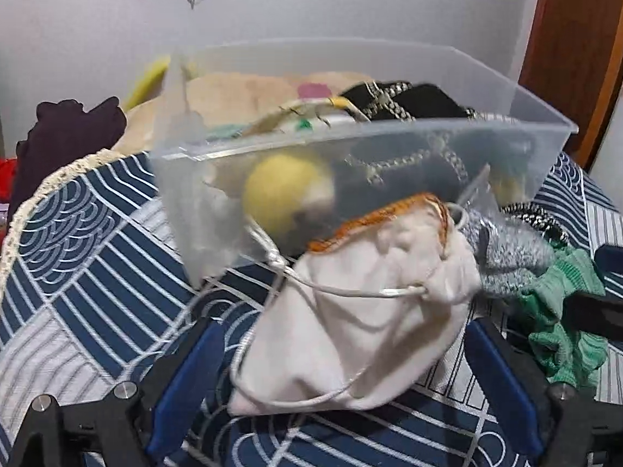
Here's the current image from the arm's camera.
Which of the yellow ball or the white drawstring pouch sits with a smaller gap to the image's lower border? Return JSON.
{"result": "the white drawstring pouch"}
If a printer prints this photo starting from its top edge, which of the yellow ball or the white drawstring pouch gets printed first? Return JSON.
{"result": "the yellow ball"}
Where, left or right, would the green knit cloth @ (572, 357) be in a left-right mirrored copy of the picture? Return JSON.
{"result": "left"}
Suppose a robot must pull the green knit cloth @ (572, 357), not push it, so it lines up with the image centre. Which side of the green knit cloth @ (572, 357) should the gripper hold, left or right? Return JSON.
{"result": "left"}
